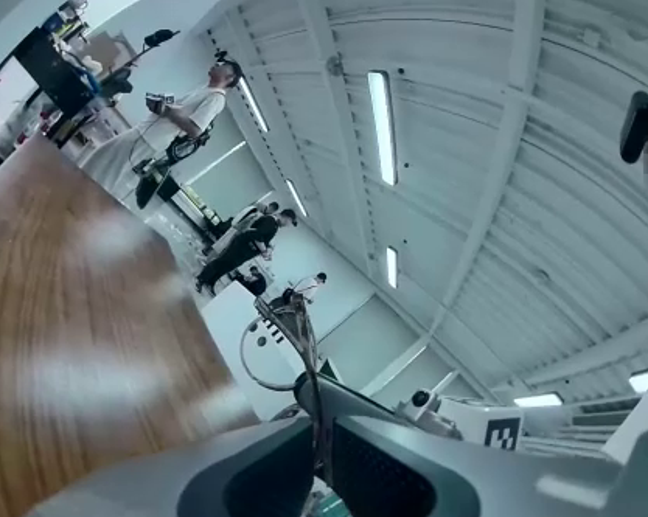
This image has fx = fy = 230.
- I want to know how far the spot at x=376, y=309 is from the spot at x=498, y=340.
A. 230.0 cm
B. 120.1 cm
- A.
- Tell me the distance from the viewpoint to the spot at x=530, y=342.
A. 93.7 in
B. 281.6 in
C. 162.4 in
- A.
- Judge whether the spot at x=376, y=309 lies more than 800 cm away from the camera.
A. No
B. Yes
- A.
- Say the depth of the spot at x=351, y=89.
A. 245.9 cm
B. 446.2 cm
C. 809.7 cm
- A.
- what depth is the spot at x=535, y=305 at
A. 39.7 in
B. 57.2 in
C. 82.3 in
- C.
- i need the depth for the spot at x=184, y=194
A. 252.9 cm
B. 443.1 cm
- B.
